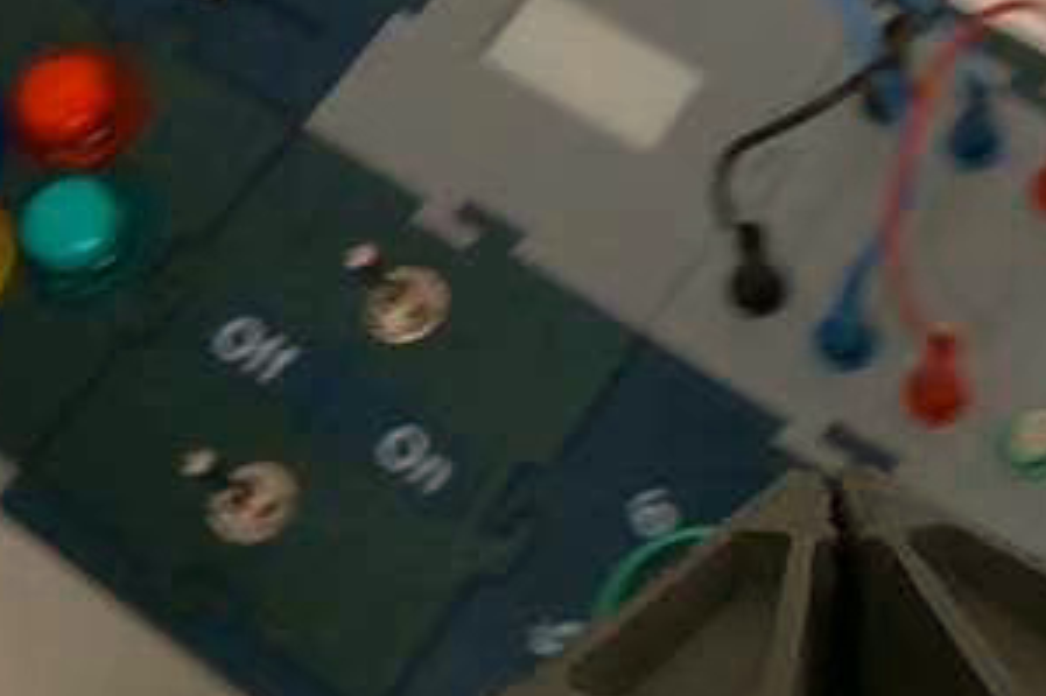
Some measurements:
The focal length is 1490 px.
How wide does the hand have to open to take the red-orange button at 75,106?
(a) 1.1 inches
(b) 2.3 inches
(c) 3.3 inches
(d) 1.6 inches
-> a
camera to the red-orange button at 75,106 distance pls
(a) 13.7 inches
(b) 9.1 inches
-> a
